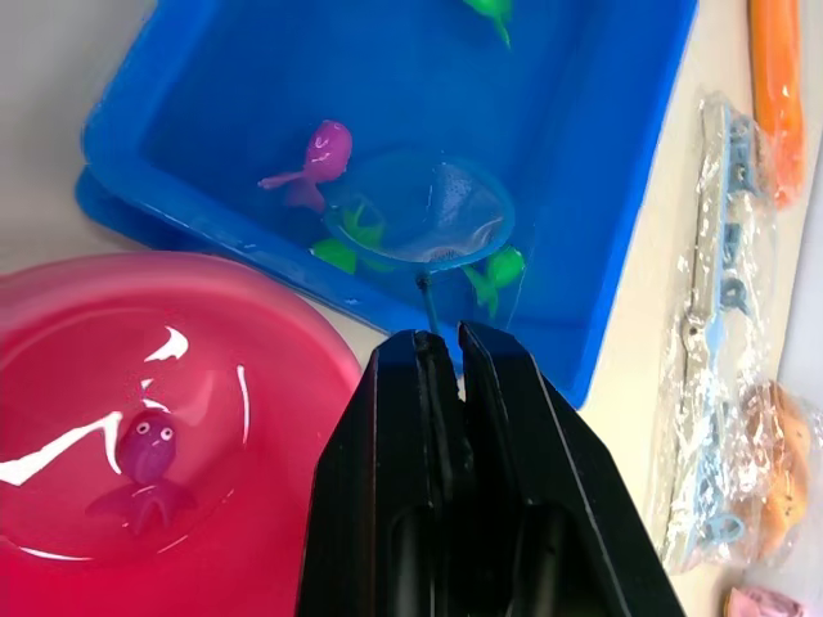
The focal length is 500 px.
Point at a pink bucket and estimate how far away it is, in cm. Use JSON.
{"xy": [175, 391], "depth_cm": 15.7}
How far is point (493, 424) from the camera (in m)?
0.065
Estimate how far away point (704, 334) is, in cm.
38.3
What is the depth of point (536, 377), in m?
0.071
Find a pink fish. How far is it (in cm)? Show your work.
Pixel: (329, 147)
Edge pixels: (286, 201), (351, 139)
Size in the image = √((351 - 286)² + (201 - 139)²) = 90 px
Real size ≈ 3.3 cm
Distance from the camera = focal length × real size / size in the image = 500 × 3.3 / 90 = 18.3 cm
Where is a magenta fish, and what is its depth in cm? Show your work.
Pixel: (147, 449)
Edge pixels: (130, 529), (175, 434)
Size in the image = √((175 - 130)² + (529 - 434)²) = 105 px
Real size ≈ 3.3 cm
Distance from the camera = focal length × real size / size in the image = 500 × 3.3 / 105 = 15.7 cm
